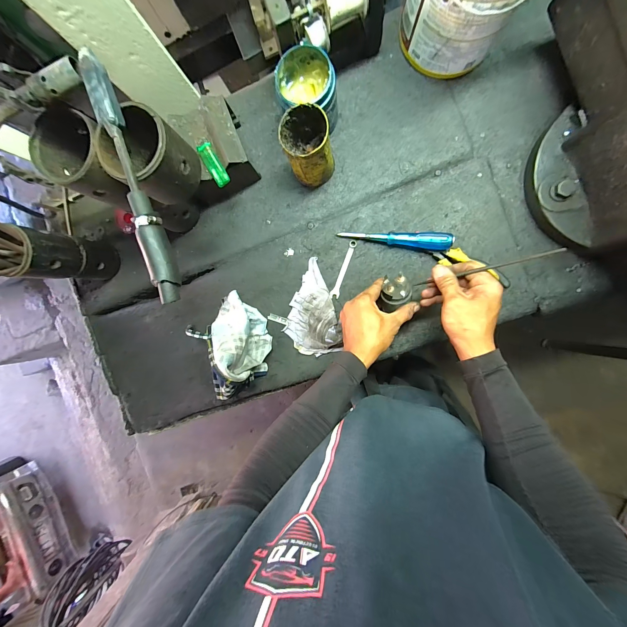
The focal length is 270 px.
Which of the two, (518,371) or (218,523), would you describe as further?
(518,371)

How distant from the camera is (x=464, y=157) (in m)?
0.469

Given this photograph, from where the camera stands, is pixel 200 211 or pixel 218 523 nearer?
pixel 218 523

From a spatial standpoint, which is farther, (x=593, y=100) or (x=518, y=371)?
(x=518, y=371)

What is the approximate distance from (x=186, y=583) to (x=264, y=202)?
52.9 centimetres

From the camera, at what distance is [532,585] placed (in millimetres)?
189

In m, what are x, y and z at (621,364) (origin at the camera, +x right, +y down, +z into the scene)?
(1.317, 0.216, 1.146)

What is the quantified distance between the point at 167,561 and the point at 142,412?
0.434 metres

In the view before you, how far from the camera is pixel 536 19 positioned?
1.474 ft

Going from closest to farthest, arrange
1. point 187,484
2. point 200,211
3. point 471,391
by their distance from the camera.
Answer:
point 471,391 → point 200,211 → point 187,484

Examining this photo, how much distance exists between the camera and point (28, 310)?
6.543ft

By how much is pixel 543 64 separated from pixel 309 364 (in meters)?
0.646

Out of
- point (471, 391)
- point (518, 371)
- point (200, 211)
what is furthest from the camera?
point (518, 371)

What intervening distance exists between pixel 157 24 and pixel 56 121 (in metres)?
0.647

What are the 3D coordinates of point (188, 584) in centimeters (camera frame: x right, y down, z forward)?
(-9.7, 21.1, 20.9)

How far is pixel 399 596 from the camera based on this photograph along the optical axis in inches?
6.82

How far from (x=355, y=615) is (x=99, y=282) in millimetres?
700

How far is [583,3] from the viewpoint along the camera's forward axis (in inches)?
13.58

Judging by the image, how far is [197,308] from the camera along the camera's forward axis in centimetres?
56.3

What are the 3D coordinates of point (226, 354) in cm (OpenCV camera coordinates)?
(-14.1, 6.7, 43.5)

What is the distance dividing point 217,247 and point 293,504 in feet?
1.504

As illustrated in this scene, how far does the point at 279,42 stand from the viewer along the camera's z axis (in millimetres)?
389

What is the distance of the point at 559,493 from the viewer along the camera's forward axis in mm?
283
